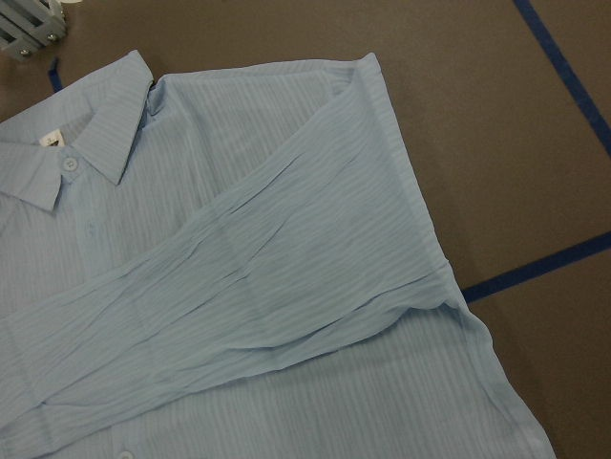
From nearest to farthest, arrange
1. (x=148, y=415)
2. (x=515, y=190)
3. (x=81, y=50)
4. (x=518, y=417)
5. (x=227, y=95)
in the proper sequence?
(x=518, y=417) < (x=515, y=190) < (x=148, y=415) < (x=227, y=95) < (x=81, y=50)

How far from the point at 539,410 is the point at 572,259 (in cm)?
9.9

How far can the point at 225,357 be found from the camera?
327 mm

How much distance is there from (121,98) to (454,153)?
296 mm

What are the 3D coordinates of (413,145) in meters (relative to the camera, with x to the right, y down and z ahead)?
(0.081, -0.062, 0.333)

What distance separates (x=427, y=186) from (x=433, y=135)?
4.1cm

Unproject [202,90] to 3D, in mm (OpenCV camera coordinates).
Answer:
(-91, -121, 389)

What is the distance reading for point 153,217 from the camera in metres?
0.376

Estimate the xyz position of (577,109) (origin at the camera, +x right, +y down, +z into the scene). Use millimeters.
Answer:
(190, -83, 310)

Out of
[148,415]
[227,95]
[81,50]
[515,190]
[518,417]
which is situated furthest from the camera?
[81,50]

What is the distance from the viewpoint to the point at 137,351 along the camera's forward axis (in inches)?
13.72

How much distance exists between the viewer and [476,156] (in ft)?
1.050

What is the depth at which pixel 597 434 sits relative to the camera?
267 millimetres

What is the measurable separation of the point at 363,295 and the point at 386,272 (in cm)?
2.3

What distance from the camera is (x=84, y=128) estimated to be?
0.414 m

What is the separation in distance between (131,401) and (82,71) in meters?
0.312

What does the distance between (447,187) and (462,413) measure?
0.153 metres

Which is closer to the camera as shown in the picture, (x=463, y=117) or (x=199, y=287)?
(x=463, y=117)

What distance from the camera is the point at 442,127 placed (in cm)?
33.0

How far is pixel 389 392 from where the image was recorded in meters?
0.300

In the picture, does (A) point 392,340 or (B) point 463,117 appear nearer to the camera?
(A) point 392,340

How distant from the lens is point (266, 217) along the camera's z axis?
1.143 ft

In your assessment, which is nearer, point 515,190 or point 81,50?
point 515,190
